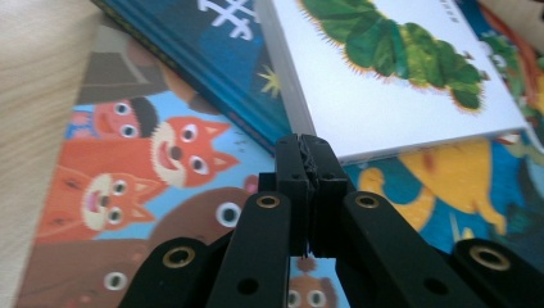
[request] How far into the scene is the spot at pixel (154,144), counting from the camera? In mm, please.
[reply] About 106 mm from the camera.
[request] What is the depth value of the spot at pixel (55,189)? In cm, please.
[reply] It's roughly 9.1 cm from the lens.
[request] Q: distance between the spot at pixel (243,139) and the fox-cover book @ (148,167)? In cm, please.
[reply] Estimated: 3.9 cm.
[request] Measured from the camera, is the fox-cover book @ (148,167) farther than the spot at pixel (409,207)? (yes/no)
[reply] no
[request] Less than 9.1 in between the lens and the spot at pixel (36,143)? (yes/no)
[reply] yes
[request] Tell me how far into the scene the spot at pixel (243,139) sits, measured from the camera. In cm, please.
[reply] 11.8 cm from the camera.
